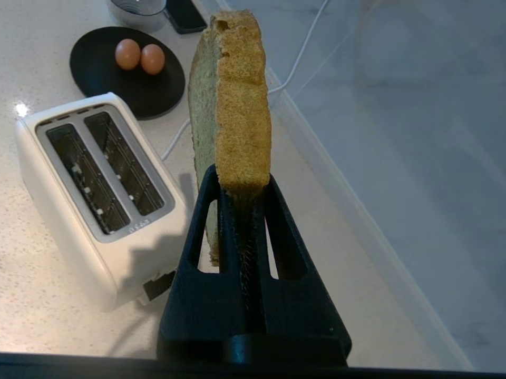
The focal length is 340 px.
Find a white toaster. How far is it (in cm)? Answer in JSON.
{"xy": [105, 192], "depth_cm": 35.4}
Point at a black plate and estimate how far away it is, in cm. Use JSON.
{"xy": [150, 92], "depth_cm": 61.1}
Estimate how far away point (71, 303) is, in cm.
44.1
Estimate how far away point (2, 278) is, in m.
0.42
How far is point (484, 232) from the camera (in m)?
0.49
